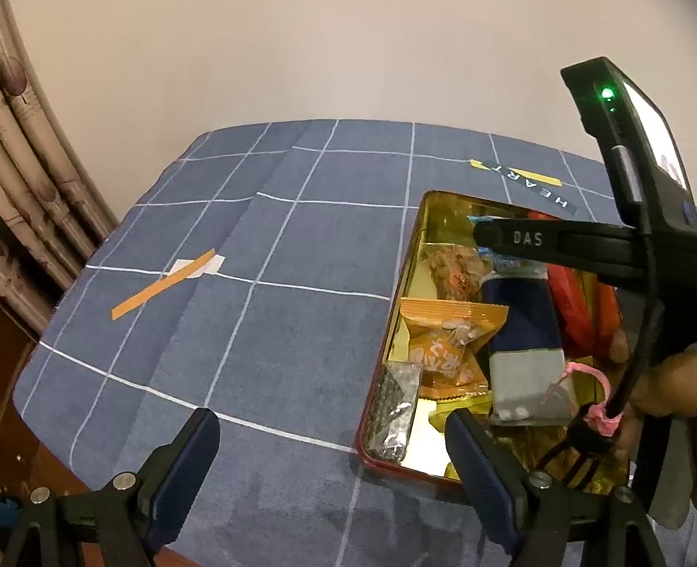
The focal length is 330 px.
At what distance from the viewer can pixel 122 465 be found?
7.36 inches

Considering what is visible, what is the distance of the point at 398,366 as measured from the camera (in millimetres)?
190

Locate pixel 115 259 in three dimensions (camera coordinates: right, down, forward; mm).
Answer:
(-302, -41, 353)

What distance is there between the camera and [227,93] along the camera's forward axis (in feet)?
1.680

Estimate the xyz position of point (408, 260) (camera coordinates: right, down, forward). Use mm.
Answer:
(43, -17, 235)

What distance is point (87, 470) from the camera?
184 millimetres

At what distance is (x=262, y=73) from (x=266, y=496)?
59.2cm

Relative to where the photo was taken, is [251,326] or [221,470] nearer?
[221,470]

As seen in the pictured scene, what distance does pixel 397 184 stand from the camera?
384 millimetres

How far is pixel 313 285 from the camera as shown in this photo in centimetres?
29.2

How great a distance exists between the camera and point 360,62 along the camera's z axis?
438 millimetres

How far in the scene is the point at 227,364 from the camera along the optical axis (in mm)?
247

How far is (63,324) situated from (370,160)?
451 mm

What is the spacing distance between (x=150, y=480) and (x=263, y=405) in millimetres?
168

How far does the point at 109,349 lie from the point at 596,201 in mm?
627

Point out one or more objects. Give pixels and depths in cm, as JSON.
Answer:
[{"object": "tin", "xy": [390, 335], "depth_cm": 19.7}, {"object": "tabletop", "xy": [280, 335], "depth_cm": 26.1}, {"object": "checked bench", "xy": [237, 303], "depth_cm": 28.4}]

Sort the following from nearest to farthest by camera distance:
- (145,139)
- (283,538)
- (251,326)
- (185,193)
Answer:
(283,538), (251,326), (185,193), (145,139)

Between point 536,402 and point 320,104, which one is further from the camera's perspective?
point 320,104
